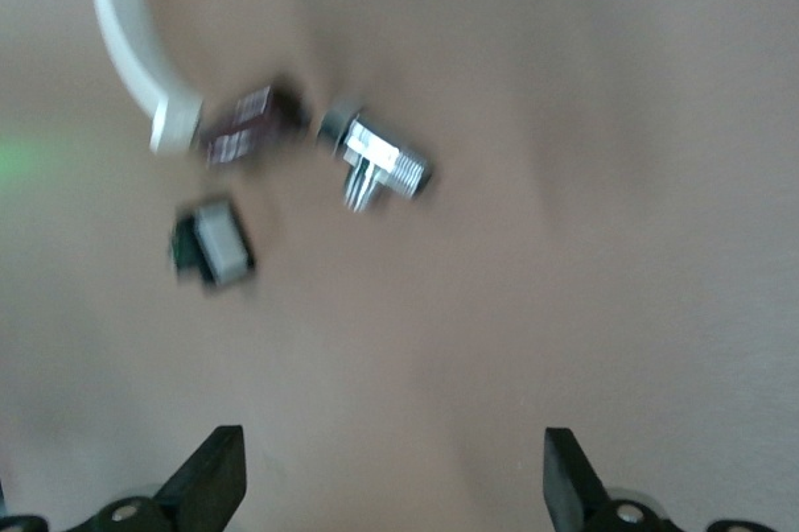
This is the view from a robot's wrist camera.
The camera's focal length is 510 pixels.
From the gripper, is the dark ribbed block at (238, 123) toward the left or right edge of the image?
left
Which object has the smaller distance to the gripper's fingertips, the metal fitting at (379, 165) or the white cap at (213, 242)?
metal fitting
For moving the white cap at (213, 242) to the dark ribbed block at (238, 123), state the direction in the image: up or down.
up
